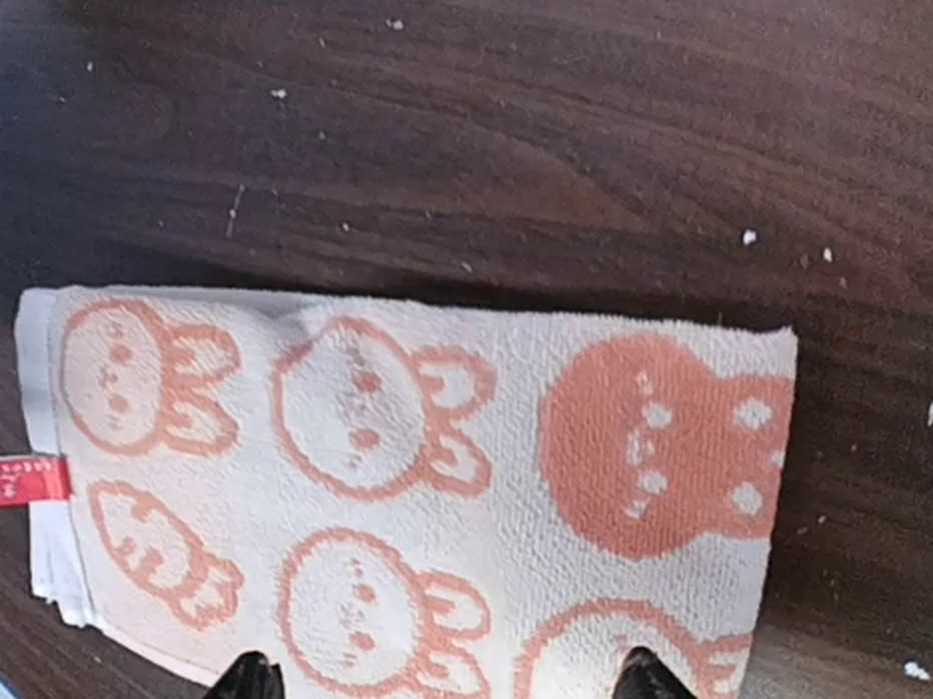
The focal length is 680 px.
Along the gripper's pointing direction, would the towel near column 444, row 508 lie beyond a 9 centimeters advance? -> no
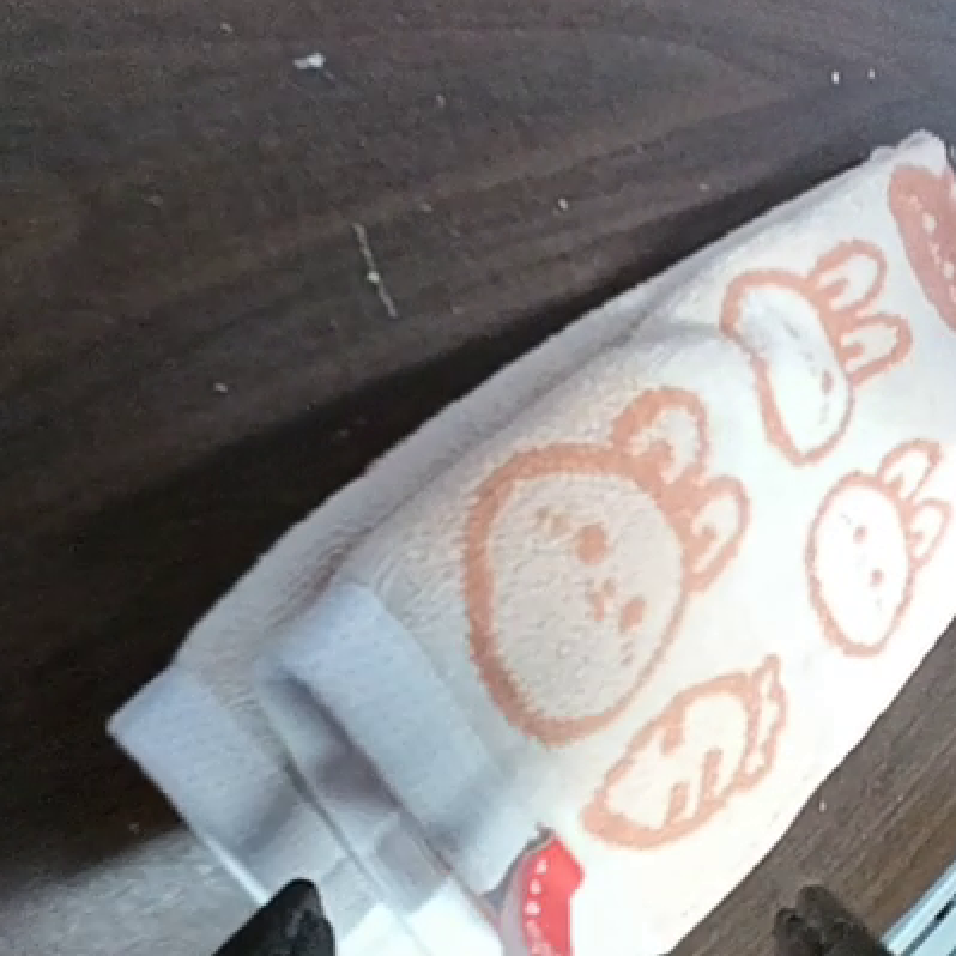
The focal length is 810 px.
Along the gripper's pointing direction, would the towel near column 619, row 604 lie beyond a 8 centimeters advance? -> no
